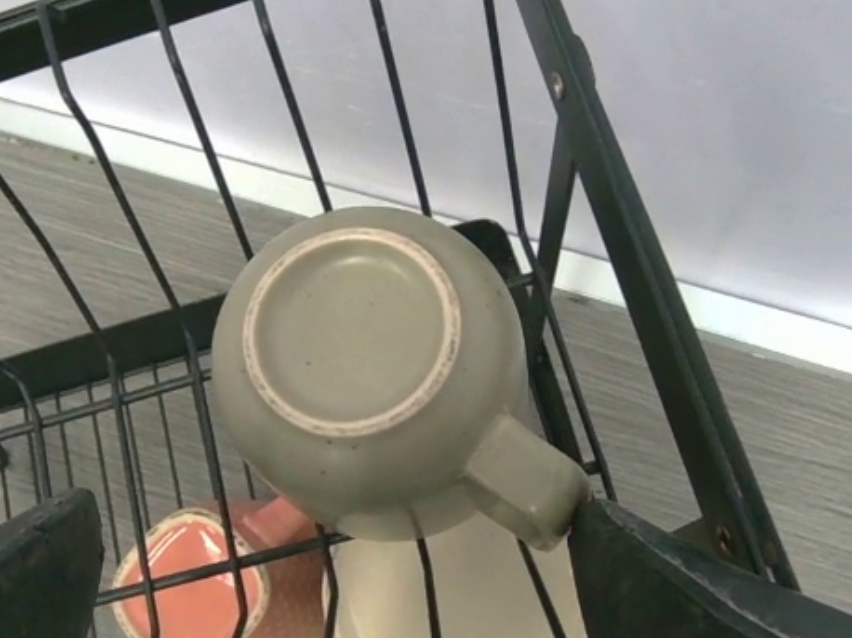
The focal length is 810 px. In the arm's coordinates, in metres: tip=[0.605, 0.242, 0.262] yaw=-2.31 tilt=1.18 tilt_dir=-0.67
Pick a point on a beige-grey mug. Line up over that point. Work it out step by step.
Beige-grey mug: at (367, 345)
Where the gripper would land: (333, 512)
Gap right in the image ≈ 0.009 m
Gap up in the image ≈ 0.024 m
Image right, in the arm's axes = (cos(yaw), sin(yaw)) = (cos(-2.31), sin(-2.31)) = (-0.674, -0.739)
Image up, in the arm's axes = (-sin(yaw), cos(yaw)) = (0.739, -0.674)
Move = gap right × image right + gap up × image up = 0.009 × (-0.674, -0.739) + 0.024 × (0.739, -0.674) = (0.012, -0.023) m
Goal = tip + move = (0.605, 0.242) + (0.012, -0.023) = (0.617, 0.219) m
Length of the move = √(0.012² + (-0.023)²) = 0.026 m
Already lined up (within 0.02 m)? 0.026 ≥ 0.02, so no
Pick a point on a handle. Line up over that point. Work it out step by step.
Handle: at (525, 478)
Where the gripper would land: (333, 512)
Gap right in the image ≈ 0.034 m
Gap up in the image ≈ 0.004 m
Image right, in the arm's axes = (cos(yaw), sin(yaw)) = (cos(-2.31), sin(-2.31)) = (-0.674, -0.739)
Image up, in the arm's axes = (-sin(yaw), cos(yaw)) = (0.739, -0.674)
Move = gap right × image right + gap up × image up = 0.034 × (-0.674, -0.739) + 0.004 × (0.739, -0.674) = (-0.020, -0.028) m
Goal = tip + move = (0.605, 0.242) + (-0.020, -0.028) = (0.585, 0.214) m
Length of the move = √((-0.020)² + (-0.028)²) = 0.034 m
Already lined up (within 0.02 m)? 0.034 ≥ 0.02, so no
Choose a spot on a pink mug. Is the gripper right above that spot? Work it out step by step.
Pink mug: at (198, 605)
Where the gripper would land: (333, 512)
Gap right in the image ≈ -0.063 m
Gap up in the image ≈ -0.008 m
Image right, in the arm's axes = (cos(yaw), sin(yaw)) = (cos(-2.31), sin(-2.31)) = (-0.674, -0.739)
Image up, in the arm's axes = (-sin(yaw), cos(yaw)) = (0.739, -0.674)
Move = gap right × image right + gap up × image up = -0.063 × (-0.674, -0.739) + (-0.008) × (0.739, -0.674) = (0.037, 0.052) m
Goal = tip + move = (0.605, 0.242) + (0.037, 0.052) = (0.642, 0.294) m
Length of the move = √(0.037² + 0.052²) = 0.064 m
Lined up (within 0.02 m)? 0.064 ≥ 0.02, so no
